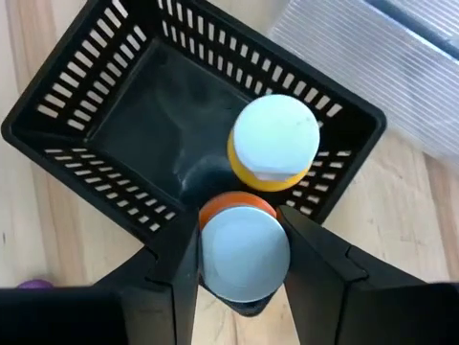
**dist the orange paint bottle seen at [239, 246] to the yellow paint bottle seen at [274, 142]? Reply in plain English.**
The 3D distance between the orange paint bottle seen at [239, 246] and the yellow paint bottle seen at [274, 142] comes to 32 millimeters.

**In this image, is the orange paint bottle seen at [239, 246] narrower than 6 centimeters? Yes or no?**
yes

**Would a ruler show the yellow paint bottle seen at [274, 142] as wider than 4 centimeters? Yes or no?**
no

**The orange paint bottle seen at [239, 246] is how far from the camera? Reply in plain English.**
From the lens, the orange paint bottle seen at [239, 246] is about 86 millimeters away.

